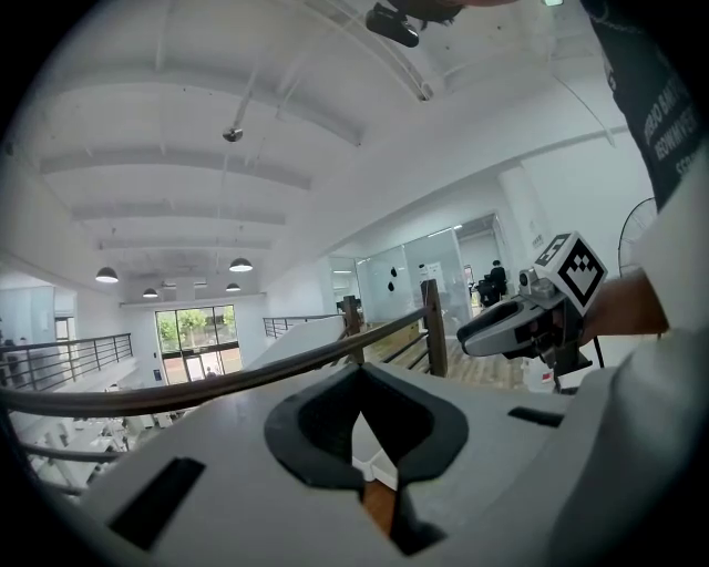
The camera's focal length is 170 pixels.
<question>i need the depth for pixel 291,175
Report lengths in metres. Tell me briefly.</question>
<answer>The camera's distance to pixel 291,175 comes out to 3.0 m.</answer>
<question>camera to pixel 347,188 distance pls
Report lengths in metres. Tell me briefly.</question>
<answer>Looking through the camera, pixel 347,188 is about 2.6 m away.</answer>
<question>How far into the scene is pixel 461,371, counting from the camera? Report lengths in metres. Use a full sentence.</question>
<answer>From the look of it, pixel 461,371 is 2.0 m from the camera.</answer>
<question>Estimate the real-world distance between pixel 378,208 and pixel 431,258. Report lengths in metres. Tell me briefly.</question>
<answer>The distance of pixel 378,208 from pixel 431,258 is about 2.1 m.</answer>
